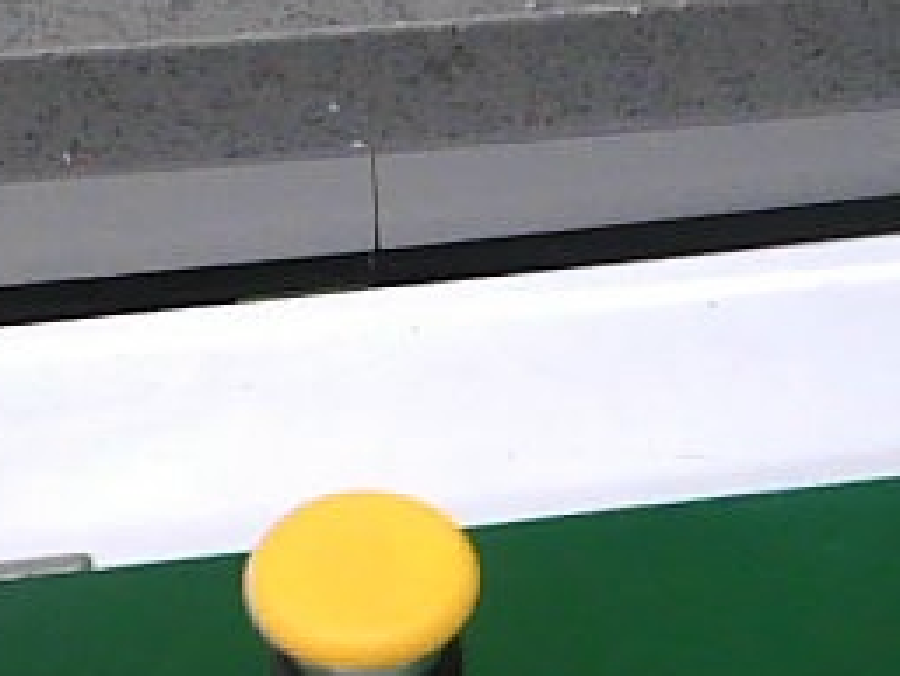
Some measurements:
**Question:** Tell me the width of the yellow button at pixel x=362, y=579 in the real world. [cm] No need to be exact. Leave out the unit.
**Answer:** 4

